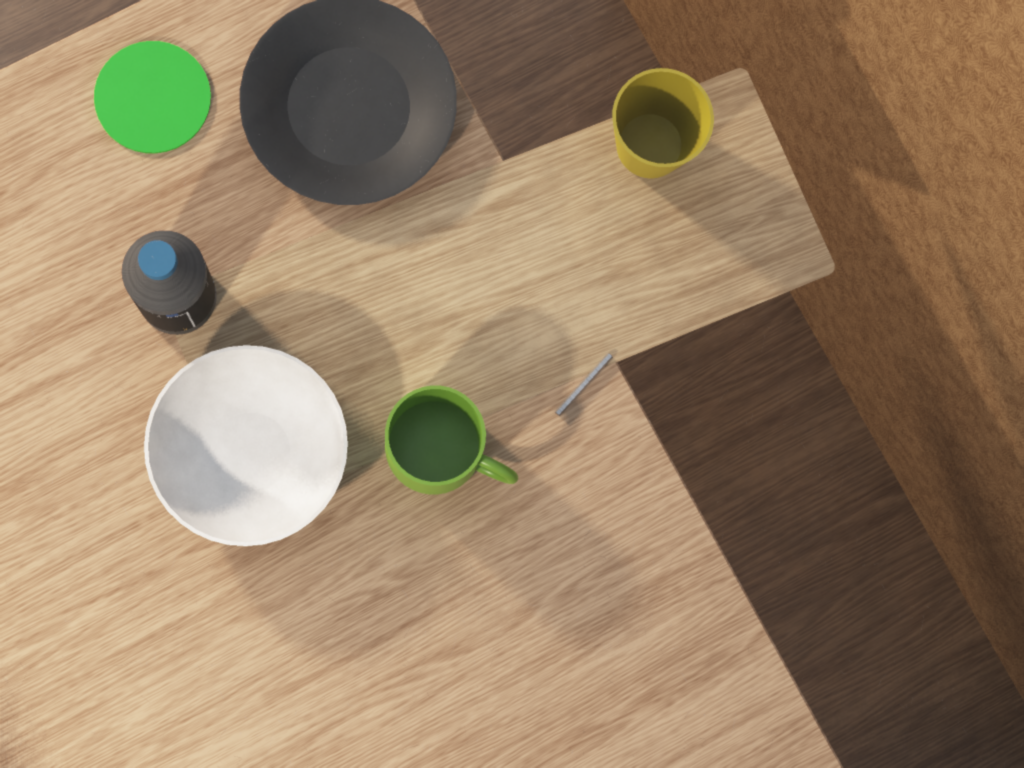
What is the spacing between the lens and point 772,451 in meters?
2.412

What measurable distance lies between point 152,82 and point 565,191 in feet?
1.250

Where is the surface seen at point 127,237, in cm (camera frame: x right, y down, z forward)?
(-33.9, -12.9, 172.5)

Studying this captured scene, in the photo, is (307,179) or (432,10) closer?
(307,179)

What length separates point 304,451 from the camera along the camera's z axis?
1.699 m

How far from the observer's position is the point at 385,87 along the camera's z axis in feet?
5.764

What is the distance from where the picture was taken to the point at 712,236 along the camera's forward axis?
175.7 cm

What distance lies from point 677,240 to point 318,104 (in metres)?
0.344

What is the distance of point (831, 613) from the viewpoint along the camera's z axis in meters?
2.385

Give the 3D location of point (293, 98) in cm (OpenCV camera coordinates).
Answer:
(-19.5, -25.5, 175.0)

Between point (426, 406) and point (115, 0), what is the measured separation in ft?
3.234

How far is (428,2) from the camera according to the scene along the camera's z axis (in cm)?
247.5

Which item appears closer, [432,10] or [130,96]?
[130,96]

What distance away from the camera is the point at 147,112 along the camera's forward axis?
1740 mm

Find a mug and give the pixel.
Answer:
(439,441)

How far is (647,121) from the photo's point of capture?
5.795ft

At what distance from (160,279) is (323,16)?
0.320 m
